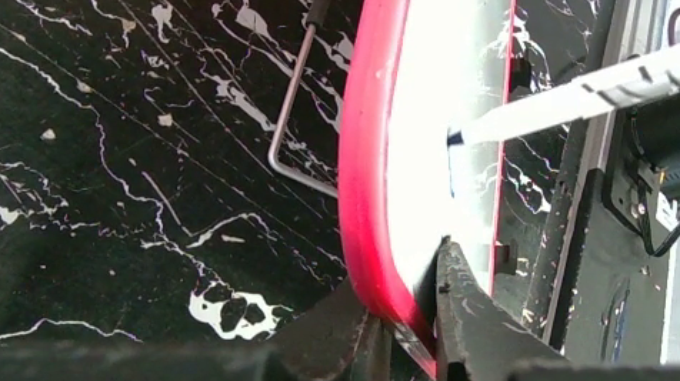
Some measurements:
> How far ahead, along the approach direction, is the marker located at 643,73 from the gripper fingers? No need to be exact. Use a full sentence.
Only counting the approach direction, the marker located at 643,73 is forward of the fingertip plane by 0.02 m.
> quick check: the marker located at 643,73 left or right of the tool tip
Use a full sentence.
To line up with the marker located at 643,73, the gripper must shift right.
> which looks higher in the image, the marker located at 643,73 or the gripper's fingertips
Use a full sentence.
The marker located at 643,73 is higher in the image.
